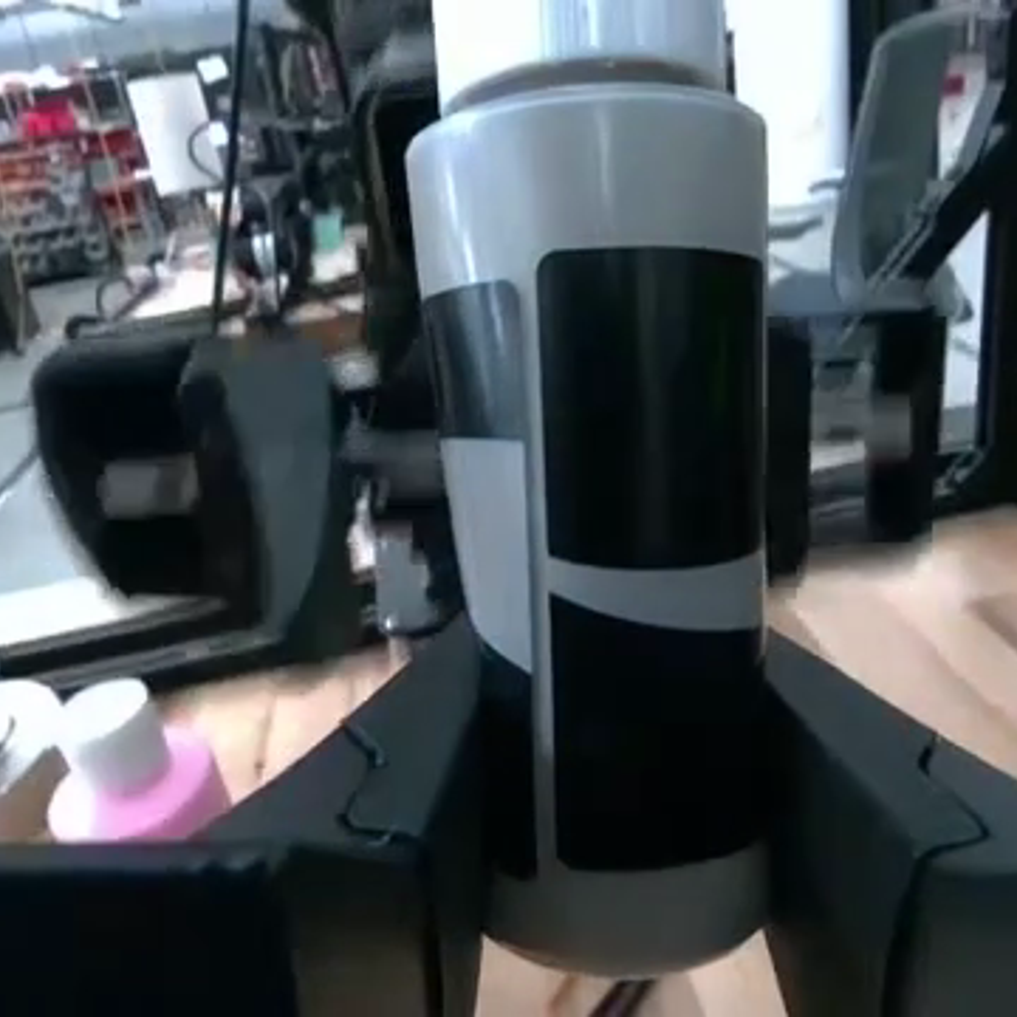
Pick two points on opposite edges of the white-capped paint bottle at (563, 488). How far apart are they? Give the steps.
True size ≈ 2.9 cm
Endpoints: (447, 488), (764, 488)
Size in the image = 764 - 447 = 317 px
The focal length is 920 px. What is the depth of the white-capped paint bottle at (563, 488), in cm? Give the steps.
Depth = focal length · true size / size in the image = 920 · 2.9 / 317 = 8.4 cm
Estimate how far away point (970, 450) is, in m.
0.611
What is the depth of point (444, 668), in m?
0.091
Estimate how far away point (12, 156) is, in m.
4.542
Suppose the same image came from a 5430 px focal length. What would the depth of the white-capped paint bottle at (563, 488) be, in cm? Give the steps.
Depth = focal length · true size / size in the image = 5430 · 2.9 / 317 = 49.7 cm
